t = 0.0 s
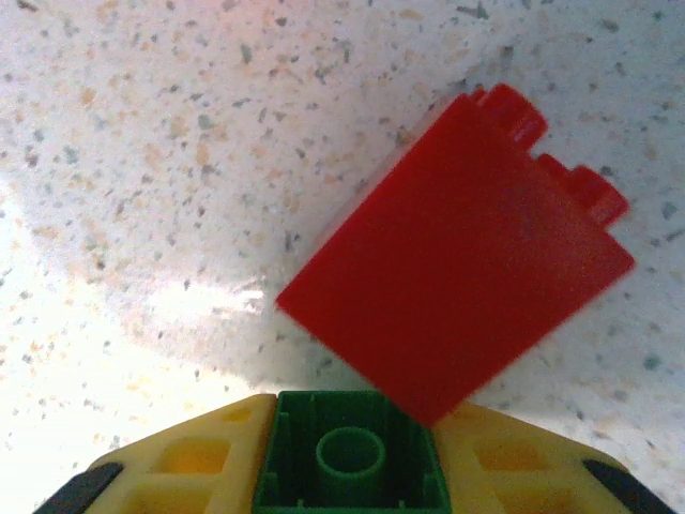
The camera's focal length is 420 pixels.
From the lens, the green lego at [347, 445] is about 8 cm away.
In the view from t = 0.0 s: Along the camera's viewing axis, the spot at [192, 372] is 11 cm out.
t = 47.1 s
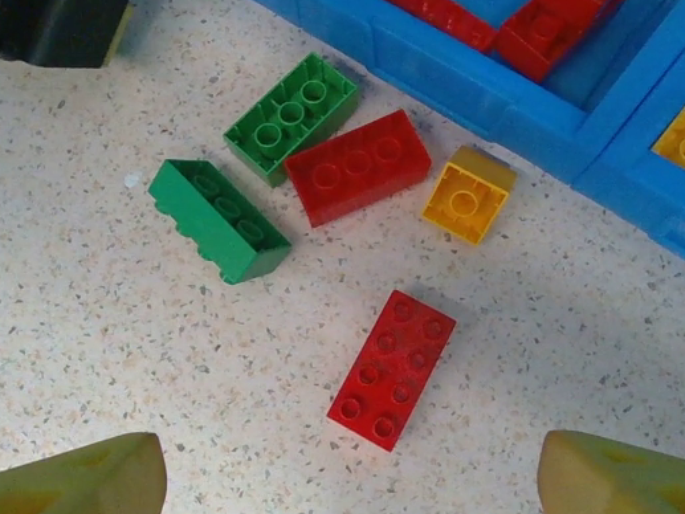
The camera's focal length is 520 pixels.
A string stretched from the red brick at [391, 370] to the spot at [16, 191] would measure 22 cm.
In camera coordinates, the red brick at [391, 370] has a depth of 22 cm.
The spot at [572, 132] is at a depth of 21 cm.
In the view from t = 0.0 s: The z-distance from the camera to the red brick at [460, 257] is 6 cm.
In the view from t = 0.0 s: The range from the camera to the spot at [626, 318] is 9 cm.
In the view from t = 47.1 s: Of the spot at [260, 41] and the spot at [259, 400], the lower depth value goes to the spot at [259, 400].
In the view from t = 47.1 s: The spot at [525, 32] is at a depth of 26 cm.
